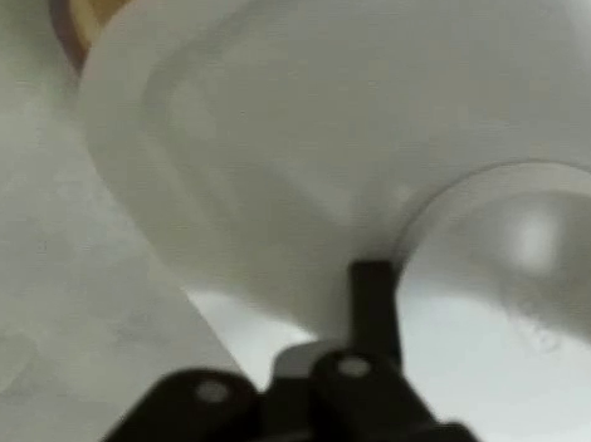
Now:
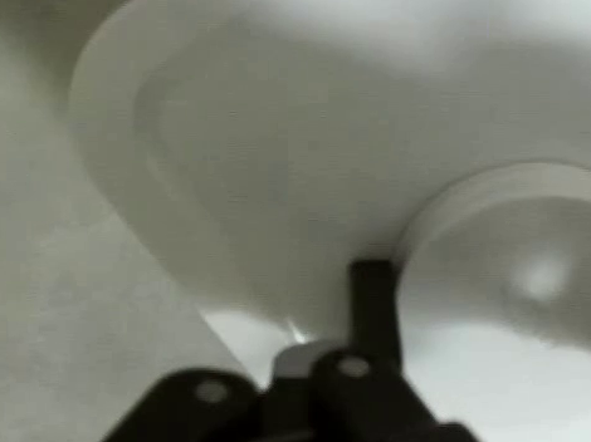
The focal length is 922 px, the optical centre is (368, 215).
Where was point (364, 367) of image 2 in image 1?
on the gripper
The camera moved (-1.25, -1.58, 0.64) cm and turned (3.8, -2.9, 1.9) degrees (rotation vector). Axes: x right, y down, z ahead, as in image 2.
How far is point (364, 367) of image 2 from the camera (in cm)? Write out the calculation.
In image 1: it moves with the camera, so can't triangulate
Estimated depth ≈ 12.4 cm
